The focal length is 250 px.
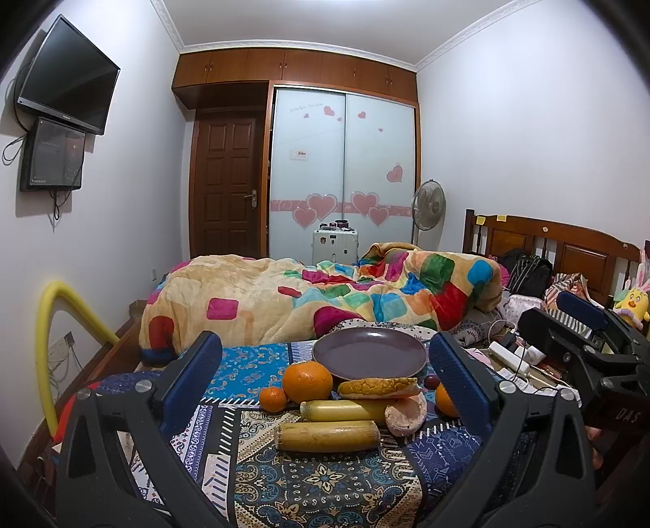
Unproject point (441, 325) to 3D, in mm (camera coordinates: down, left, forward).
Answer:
(205, -374, 727)

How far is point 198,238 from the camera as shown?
2619 millimetres

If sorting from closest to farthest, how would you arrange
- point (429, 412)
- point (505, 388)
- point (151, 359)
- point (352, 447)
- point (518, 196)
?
point (505, 388) < point (352, 447) < point (429, 412) < point (151, 359) < point (518, 196)

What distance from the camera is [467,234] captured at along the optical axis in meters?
1.707

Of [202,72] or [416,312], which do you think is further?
[202,72]

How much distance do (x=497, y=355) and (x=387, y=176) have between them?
2.037 m

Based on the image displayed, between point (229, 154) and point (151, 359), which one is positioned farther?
point (229, 154)

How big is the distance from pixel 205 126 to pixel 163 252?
1538 mm

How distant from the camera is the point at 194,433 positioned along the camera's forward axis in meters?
0.214

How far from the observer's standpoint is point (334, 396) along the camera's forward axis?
1.034 feet

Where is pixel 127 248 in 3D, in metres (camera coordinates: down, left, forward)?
(-0.098, 1.412, 1.362)

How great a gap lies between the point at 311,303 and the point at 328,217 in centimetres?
170.1

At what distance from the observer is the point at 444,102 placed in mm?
1782

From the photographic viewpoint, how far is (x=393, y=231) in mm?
2425

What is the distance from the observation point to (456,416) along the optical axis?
0.240 metres

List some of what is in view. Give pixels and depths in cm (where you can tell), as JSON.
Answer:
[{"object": "small dark fruit", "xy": [433, 381]}, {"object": "yellow foam tube", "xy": [42, 338]}, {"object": "small tangerine", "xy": [273, 399], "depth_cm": 27.5}, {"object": "empty purple plate", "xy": [369, 357], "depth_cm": 40.8}, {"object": "patterned cloth", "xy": [325, 487]}, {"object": "colourful quilt", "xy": [325, 293]}]

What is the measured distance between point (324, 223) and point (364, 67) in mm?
1736

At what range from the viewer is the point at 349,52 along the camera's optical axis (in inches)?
74.40
